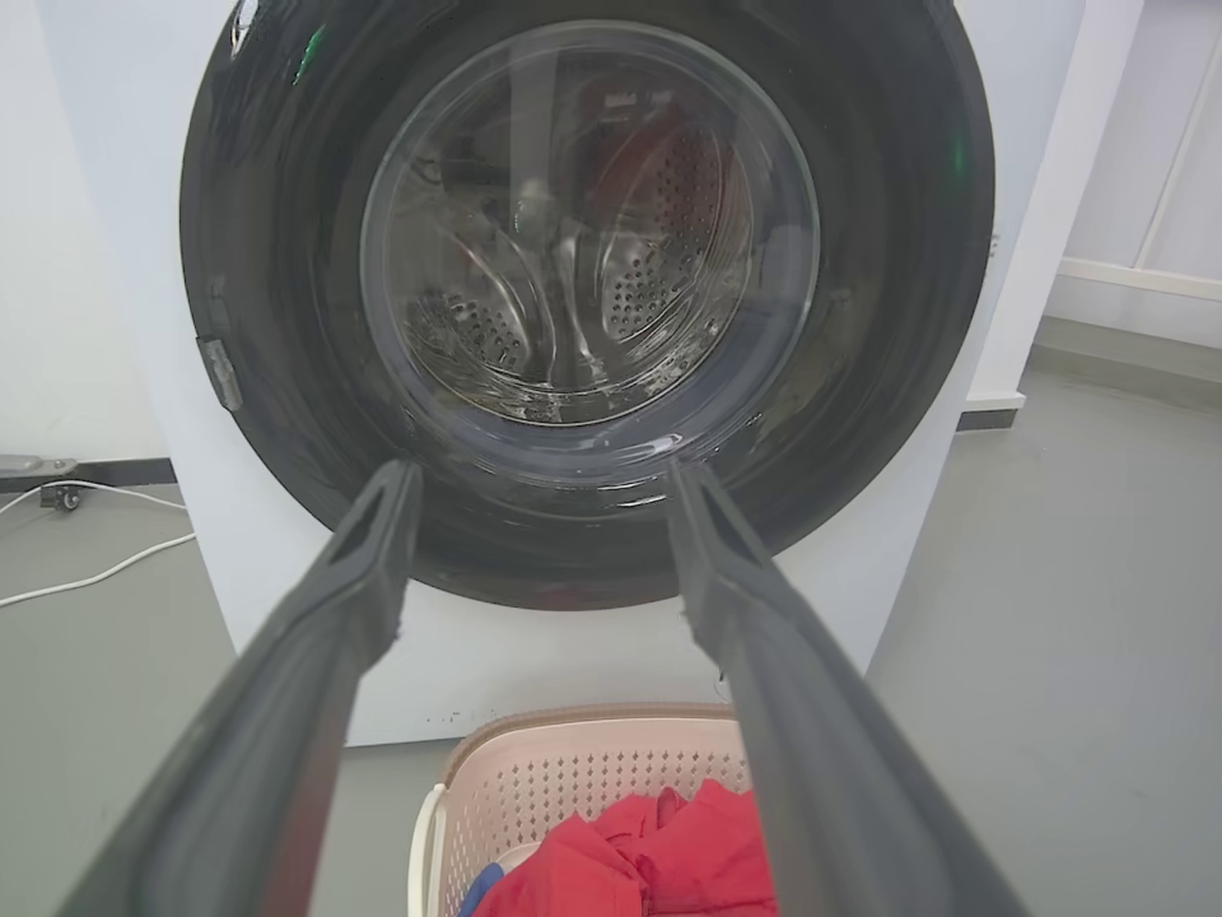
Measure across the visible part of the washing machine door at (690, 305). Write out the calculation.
True size ≈ 48.8 cm
Edges: (190, 305), (973, 305)
Size in pixels = 973 - 190 = 783 px
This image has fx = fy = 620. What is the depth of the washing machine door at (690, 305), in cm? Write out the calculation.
Distance from the camera = focal length × true size / size in pixels = 620 × 48.8 / 783 = 38.6 cm
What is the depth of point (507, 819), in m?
0.529
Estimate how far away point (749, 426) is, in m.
0.471
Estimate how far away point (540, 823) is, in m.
0.541
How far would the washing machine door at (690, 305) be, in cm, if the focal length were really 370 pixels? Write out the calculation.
Distance from the camera = focal length × true size / size in pixels = 370 × 48.8 / 783 = 23.1 cm
